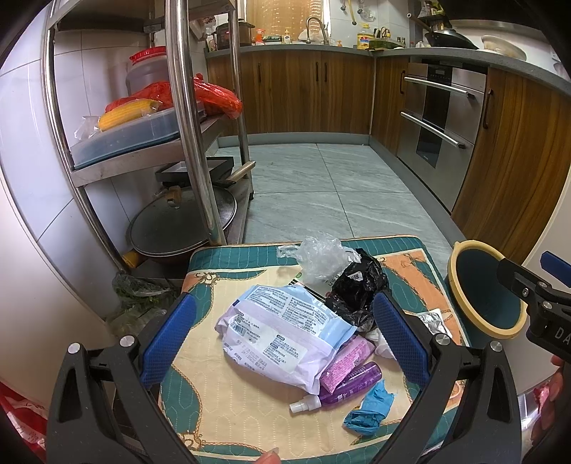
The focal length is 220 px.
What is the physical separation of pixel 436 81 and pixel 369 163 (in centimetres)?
75.1

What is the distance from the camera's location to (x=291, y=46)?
3.559 ft

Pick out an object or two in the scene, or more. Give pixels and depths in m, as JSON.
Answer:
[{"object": "large white-and-blue printed plastic packet", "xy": [286, 330], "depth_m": 0.258}]

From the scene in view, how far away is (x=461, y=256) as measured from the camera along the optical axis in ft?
1.264

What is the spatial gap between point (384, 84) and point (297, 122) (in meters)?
0.710

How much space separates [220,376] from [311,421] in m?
0.141

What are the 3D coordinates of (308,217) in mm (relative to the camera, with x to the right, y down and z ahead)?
(107, -71, 905)

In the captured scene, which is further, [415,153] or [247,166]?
[415,153]

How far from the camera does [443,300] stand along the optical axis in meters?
0.317

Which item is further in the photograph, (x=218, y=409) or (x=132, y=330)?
(x=132, y=330)

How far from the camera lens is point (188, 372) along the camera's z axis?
0.256 meters

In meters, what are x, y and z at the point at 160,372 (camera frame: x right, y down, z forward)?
(-0.046, 0.052, 0.062)

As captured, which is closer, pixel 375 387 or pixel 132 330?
pixel 375 387

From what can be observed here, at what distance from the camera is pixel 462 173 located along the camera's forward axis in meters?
0.611

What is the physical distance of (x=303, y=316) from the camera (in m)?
0.260

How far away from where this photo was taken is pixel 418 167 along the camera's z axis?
0.946m

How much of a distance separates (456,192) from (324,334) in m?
0.827

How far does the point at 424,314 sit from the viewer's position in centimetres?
30.1
